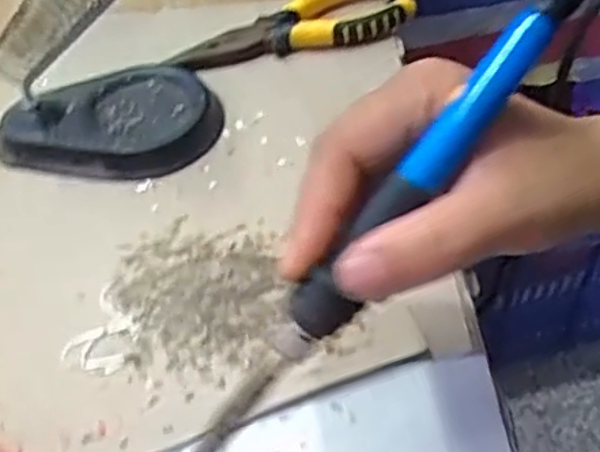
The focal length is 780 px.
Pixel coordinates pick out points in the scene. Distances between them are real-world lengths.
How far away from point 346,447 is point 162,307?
0.107m

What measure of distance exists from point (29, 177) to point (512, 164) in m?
0.286

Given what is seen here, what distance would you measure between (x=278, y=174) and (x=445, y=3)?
82.5 cm

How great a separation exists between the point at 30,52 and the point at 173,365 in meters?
0.178

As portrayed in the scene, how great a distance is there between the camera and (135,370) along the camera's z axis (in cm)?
34.8

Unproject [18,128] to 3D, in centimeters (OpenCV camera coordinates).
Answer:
(-14.7, -5.2, 43.0)

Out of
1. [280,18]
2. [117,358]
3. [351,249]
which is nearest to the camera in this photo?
[351,249]

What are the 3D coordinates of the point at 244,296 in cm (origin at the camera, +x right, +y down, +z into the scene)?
(-2.5, 3.2, 36.5)

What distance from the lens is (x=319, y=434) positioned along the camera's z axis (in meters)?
0.319

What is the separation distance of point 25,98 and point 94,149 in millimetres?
52

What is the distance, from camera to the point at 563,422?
107.5 centimetres

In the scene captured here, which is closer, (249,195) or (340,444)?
(340,444)

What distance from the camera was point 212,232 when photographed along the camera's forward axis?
0.391 m

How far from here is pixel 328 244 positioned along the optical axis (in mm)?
232

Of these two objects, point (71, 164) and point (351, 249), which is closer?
point (351, 249)

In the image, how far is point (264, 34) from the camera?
0.473 m

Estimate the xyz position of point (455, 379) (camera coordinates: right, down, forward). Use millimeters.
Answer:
(65, 64, 328)

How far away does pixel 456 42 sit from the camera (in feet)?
4.004

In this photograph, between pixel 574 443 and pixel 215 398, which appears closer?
pixel 215 398

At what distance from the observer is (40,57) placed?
40.7cm

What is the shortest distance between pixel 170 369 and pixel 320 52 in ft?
0.732

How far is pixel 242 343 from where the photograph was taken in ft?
1.142

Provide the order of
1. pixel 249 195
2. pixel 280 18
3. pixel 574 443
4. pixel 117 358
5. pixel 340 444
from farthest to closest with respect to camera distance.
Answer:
pixel 574 443 → pixel 280 18 → pixel 249 195 → pixel 117 358 → pixel 340 444
